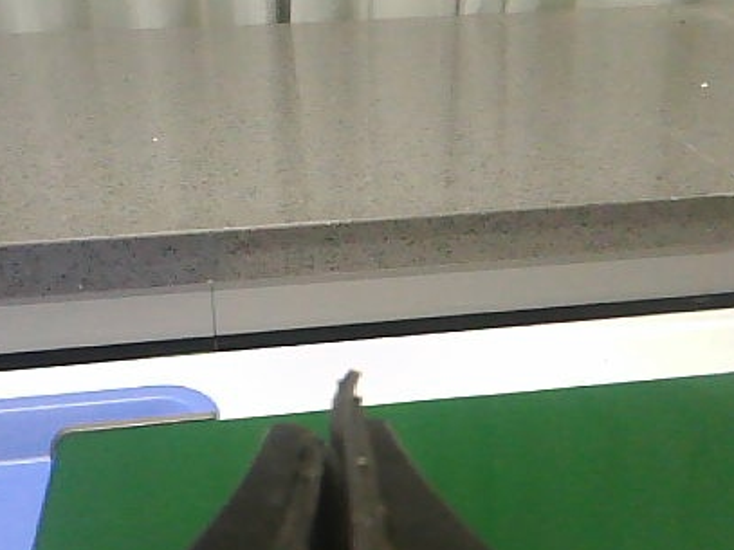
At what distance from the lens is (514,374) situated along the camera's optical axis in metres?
0.595

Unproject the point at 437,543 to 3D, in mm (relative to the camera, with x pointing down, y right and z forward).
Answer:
(24, 6, 81)

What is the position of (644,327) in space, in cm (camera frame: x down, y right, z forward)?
(3.8, 19.9, 64.7)

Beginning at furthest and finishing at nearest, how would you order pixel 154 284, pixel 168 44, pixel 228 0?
pixel 228 0
pixel 168 44
pixel 154 284

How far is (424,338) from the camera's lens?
0.635 meters

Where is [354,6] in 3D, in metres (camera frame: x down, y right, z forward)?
(-0.360, -0.017, 1.188)

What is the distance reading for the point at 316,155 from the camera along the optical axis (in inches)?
27.70

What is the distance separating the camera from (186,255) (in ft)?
1.891

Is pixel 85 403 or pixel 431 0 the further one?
pixel 431 0

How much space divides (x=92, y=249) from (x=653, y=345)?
0.387 meters

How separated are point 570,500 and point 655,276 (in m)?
0.315

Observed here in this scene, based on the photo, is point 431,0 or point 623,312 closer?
point 623,312

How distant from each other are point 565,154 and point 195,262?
0.315m

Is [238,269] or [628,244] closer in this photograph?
[238,269]

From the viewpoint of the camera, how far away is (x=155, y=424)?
0.428 meters

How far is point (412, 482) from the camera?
9.4 cm

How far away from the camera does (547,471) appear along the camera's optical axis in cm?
40.1

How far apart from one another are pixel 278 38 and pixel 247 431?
2.480 feet

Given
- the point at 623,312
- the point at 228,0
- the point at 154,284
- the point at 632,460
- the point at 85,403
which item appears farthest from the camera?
the point at 228,0

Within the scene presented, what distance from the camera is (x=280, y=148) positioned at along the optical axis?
72.0cm

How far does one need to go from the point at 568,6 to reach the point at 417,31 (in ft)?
0.848

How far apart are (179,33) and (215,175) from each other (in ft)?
1.711

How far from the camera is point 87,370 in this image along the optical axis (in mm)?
591
